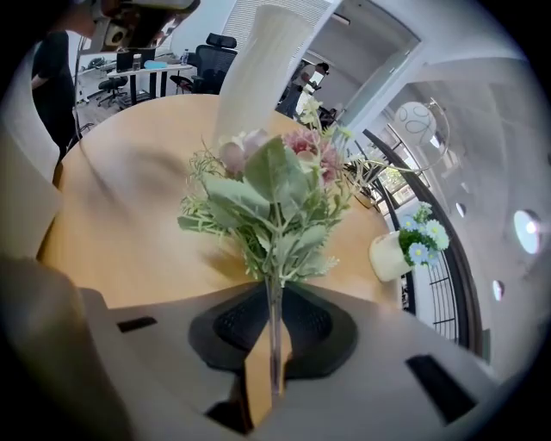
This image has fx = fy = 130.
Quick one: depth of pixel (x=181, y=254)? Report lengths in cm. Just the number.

10.7

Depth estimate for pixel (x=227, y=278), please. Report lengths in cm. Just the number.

11.9

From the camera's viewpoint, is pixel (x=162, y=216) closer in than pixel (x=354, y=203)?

yes

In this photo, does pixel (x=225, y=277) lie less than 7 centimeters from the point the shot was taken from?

no

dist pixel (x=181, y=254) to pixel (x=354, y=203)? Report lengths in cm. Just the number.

41.0

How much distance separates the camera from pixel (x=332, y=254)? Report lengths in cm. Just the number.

20.9

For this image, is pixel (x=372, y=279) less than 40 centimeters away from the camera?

yes

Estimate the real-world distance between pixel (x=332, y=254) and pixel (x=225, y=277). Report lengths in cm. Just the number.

17.4

